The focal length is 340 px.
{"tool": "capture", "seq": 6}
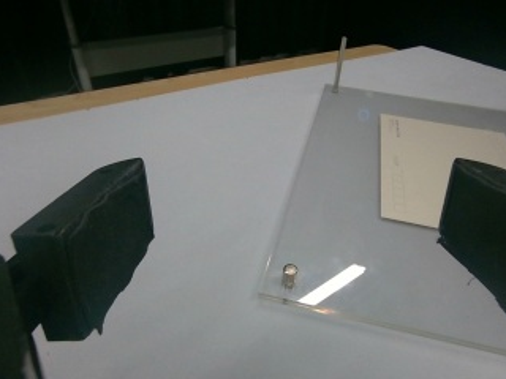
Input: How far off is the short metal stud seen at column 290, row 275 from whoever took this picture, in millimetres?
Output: 190
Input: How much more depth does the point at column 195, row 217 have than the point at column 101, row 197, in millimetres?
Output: 171
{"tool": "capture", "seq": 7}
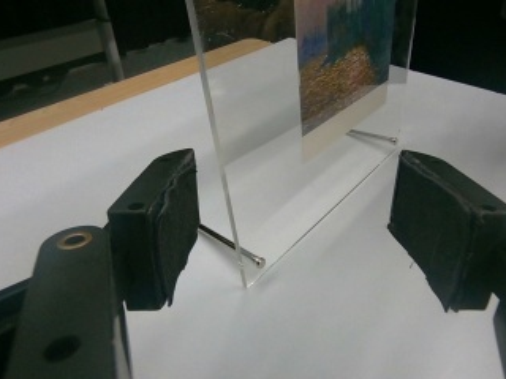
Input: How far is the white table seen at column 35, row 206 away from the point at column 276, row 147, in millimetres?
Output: 220
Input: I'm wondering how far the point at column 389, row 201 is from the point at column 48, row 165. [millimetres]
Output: 330
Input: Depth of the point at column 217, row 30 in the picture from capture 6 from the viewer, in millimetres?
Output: 1843
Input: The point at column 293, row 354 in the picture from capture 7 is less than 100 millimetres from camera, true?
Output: No.
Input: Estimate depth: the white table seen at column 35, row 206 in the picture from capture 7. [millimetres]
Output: 304
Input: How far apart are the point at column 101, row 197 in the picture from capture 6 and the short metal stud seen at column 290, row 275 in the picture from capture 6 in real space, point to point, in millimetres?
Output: 139
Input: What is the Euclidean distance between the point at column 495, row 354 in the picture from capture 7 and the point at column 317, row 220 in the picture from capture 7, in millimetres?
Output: 150
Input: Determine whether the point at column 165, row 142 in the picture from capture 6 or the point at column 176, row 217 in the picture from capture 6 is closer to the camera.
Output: point at column 176, row 217 in the picture from capture 6
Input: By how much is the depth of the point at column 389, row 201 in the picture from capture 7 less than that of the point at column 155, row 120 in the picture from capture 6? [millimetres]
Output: 48
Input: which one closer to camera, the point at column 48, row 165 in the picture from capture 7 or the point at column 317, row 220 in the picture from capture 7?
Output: point at column 317, row 220 in the picture from capture 7
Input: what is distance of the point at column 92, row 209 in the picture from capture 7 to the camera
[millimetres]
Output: 300
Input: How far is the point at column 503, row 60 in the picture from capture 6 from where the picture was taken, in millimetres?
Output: 824
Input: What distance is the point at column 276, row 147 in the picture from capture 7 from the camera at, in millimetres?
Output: 220
